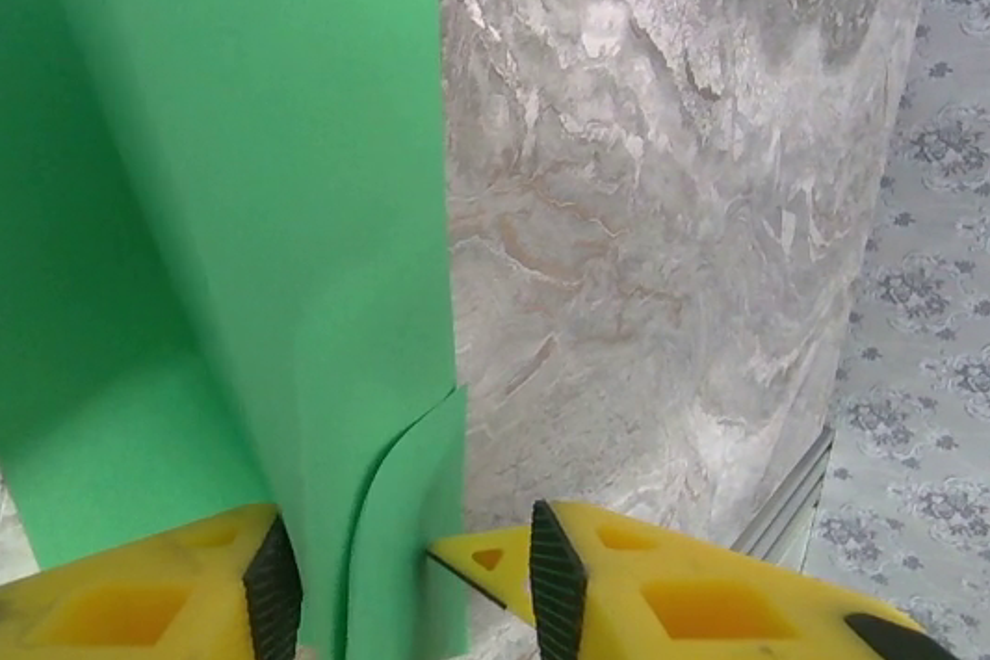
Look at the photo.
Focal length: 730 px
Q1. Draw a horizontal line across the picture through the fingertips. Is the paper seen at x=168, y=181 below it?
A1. No.

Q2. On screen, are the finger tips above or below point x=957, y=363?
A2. The finger tips appear below point x=957, y=363 in the 2D image.

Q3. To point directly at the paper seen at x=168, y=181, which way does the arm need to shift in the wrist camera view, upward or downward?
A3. Needs to go up.

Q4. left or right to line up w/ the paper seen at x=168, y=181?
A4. The paper seen at x=168, y=181? left.

